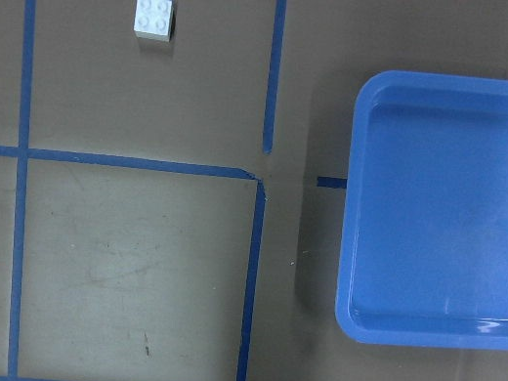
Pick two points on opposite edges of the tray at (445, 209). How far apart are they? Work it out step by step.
True size ≈ 26.3 cm
Opposite edges: (435, 346), (448, 76)
Size in the image = √((448 - 435)² + (346 - 76)²) = 270 px
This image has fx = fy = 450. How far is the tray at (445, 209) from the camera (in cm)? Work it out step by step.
Depth = focal length × true size / size in the image = 450 × 26.3 / 270 = 43.8 cm
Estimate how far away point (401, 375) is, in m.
0.49
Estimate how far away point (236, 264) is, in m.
0.47
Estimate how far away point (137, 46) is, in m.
0.44
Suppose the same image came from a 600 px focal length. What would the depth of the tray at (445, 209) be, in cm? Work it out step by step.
Depth = focal length × true size / size in the image = 600 × 26.3 / 270 = 58.4 cm
